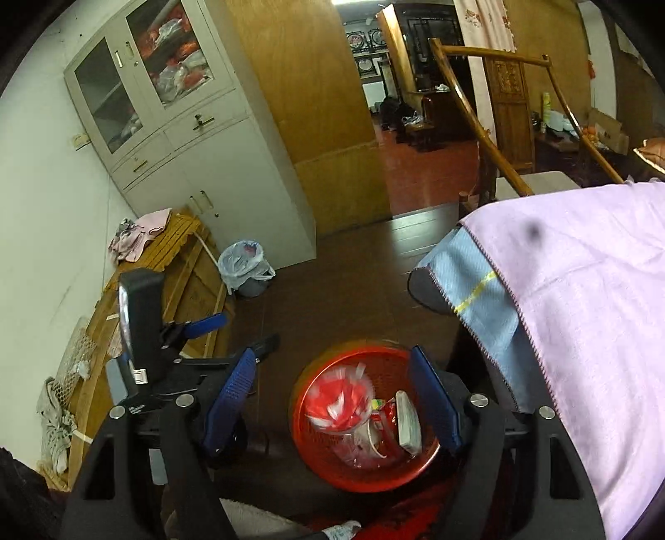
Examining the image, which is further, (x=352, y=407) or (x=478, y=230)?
(x=352, y=407)

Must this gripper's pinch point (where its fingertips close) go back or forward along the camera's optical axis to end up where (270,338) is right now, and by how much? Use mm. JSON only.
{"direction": "forward", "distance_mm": 105}

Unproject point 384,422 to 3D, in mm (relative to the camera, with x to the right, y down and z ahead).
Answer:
(80, 222, 362)

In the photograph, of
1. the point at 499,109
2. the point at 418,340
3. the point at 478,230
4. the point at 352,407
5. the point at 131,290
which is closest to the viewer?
the point at 131,290

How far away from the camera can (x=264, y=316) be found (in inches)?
48.59

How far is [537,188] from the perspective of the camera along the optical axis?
0.594 meters

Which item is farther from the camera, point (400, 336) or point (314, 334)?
point (314, 334)

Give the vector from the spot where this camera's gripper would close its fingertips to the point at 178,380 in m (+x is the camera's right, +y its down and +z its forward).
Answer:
(-0.121, 0.038, 0.031)

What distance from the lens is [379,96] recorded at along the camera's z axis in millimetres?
3489

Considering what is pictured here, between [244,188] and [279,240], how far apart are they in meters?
0.347

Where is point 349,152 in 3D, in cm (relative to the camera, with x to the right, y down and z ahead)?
(9.1, -76.9, 137.2)

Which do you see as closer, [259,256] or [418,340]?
[418,340]

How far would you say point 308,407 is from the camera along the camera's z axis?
0.343m

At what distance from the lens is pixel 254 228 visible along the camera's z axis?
4.112 feet

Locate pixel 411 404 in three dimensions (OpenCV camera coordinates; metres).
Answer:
(0.119, 0.187, 0.350)

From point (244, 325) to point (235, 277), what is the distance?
248mm

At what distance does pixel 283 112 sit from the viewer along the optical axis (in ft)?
3.801

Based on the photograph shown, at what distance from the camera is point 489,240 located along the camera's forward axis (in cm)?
18.6

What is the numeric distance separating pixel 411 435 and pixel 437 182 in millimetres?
2059

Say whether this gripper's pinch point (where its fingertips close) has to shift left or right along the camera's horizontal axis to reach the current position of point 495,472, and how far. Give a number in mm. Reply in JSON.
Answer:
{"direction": "right", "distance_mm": 39}

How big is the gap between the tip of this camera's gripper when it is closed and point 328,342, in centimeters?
94.6

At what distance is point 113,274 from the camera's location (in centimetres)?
81.3

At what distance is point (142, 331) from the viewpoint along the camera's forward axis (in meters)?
0.144

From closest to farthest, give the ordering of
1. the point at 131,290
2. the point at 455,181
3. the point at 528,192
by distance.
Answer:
the point at 131,290 → the point at 528,192 → the point at 455,181

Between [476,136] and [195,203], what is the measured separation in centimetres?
119.6

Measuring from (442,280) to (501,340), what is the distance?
7.4 centimetres

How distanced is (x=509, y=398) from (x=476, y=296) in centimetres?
9.4
